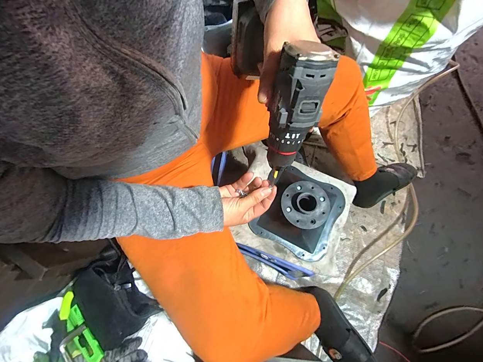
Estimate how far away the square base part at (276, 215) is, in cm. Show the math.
Endpoints: (251, 221), (320, 259)
True size ≈ 16.9 cm
Apparent size = √((320 − 251)² + (259 − 221)²) = 79 px
Focal length ≈ 220 px
Distance = focal length × true size / apparent size = 220 × 16.9 / 79 = 47.1 cm
